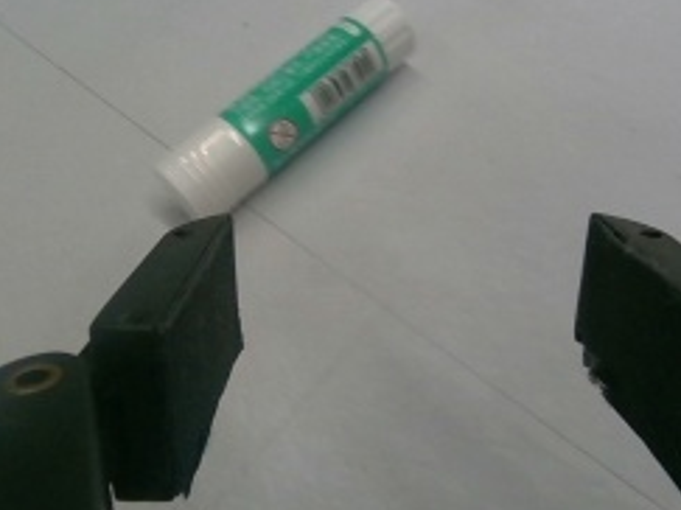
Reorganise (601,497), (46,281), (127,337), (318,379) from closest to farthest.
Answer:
(127,337)
(601,497)
(318,379)
(46,281)

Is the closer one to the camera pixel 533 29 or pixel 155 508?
pixel 155 508

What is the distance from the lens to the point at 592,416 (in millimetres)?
152

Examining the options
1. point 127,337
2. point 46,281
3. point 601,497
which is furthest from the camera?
point 46,281

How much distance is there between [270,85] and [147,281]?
0.402ft

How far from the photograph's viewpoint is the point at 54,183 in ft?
0.71

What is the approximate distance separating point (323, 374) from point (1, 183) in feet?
0.47

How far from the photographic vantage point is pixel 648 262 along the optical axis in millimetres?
80

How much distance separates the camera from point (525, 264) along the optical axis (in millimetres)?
174

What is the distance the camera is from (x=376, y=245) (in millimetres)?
184

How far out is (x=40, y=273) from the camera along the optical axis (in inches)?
7.85

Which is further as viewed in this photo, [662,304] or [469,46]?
[469,46]

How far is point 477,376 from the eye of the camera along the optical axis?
161mm

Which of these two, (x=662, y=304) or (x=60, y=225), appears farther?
(x=60, y=225)

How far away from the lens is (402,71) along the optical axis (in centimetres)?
21.6

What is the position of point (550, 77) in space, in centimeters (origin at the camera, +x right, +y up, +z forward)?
(7.2, 6.1, 20.4)

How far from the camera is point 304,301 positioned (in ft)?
0.59

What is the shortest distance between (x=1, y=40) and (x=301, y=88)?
6.35 inches

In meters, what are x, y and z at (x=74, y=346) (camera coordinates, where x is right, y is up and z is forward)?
(-0.079, -0.027, 0.184)

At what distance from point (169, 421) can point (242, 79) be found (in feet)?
0.59

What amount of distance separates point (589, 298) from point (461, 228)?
9.0cm

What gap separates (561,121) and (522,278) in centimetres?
5.9

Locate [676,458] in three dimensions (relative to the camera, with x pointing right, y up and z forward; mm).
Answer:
(42, -25, 76)
